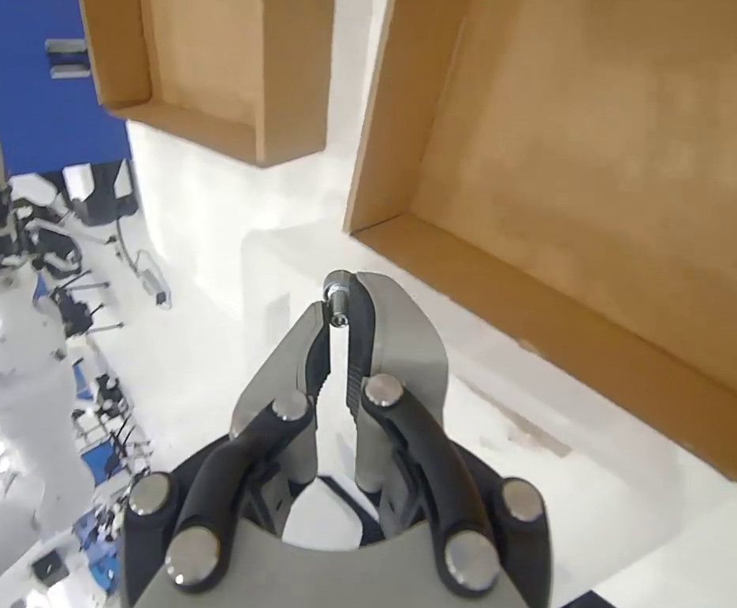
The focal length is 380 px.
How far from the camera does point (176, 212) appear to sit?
52.1 centimetres

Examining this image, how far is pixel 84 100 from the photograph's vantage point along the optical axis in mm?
961

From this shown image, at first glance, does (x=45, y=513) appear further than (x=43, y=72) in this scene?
No

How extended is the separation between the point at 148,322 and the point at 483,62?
2769 mm

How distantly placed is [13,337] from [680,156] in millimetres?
575

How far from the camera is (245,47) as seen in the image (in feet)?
1.075

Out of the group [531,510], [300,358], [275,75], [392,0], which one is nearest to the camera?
[531,510]

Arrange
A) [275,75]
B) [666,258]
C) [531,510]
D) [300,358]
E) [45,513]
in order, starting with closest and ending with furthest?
[531,510], [300,358], [666,258], [275,75], [45,513]

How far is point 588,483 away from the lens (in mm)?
300

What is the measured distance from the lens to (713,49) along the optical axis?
17.0 cm

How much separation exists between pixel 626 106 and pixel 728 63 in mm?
41

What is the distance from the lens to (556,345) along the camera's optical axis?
0.695 ft

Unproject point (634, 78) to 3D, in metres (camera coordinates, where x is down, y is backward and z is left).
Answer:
(-0.110, -0.190, -0.130)

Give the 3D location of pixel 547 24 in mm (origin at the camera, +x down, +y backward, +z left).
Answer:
(-146, -200, -94)

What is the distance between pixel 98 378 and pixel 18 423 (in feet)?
11.183

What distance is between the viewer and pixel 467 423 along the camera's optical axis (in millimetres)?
351

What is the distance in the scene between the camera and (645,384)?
0.203 meters

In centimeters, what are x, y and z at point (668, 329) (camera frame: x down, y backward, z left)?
(1.4, -22.3, -16.6)

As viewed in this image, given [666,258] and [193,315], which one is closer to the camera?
[666,258]

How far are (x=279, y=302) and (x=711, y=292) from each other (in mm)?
290

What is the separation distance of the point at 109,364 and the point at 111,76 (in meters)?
3.681

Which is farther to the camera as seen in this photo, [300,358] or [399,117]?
[399,117]

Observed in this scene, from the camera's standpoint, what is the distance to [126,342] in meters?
2.908
